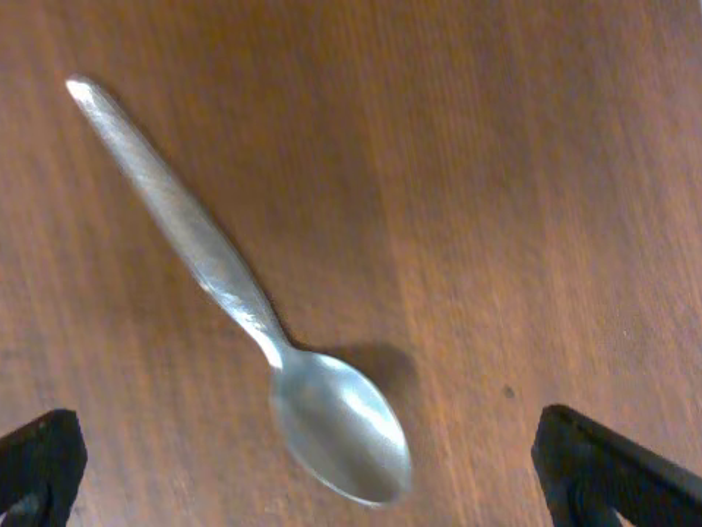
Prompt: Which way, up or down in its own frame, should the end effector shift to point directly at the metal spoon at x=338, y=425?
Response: Down.

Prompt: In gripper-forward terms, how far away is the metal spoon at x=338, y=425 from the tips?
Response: 3 cm.

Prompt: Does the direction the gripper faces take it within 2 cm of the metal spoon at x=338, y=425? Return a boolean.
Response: False

